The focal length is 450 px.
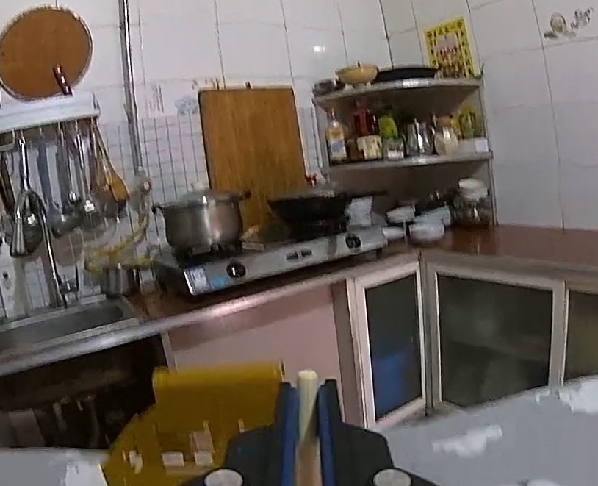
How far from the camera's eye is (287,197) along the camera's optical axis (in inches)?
59.63

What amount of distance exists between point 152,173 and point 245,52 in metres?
0.658

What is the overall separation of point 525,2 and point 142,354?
6.275 ft

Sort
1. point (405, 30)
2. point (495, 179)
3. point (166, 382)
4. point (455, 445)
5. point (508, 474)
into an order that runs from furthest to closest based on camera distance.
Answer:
point (405, 30)
point (495, 179)
point (455, 445)
point (508, 474)
point (166, 382)

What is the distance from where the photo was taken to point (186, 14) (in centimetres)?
164.1

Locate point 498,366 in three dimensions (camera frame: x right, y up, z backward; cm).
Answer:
(66.8, -40.4, -137.1)

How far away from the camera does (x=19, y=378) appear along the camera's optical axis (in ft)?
3.114

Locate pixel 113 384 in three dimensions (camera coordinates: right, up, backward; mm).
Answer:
(-497, -371, -1093)

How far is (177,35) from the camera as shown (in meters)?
1.628

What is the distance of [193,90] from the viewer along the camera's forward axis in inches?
66.18

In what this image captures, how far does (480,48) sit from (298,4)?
85.2 centimetres

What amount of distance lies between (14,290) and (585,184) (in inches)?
82.45

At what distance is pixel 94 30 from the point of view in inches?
57.08

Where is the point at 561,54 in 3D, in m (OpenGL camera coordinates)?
(1.017, 0.759, -1.448)

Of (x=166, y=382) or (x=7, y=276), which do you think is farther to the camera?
(x=7, y=276)

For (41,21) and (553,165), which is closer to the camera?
(41,21)

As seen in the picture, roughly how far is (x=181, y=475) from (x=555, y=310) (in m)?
1.171

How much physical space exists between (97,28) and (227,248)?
3.275ft

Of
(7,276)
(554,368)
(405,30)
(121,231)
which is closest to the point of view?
(554,368)

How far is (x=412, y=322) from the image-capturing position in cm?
155.8

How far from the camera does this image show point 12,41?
1266 mm

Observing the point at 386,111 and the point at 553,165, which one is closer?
the point at 553,165

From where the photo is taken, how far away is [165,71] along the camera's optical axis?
5.296 ft
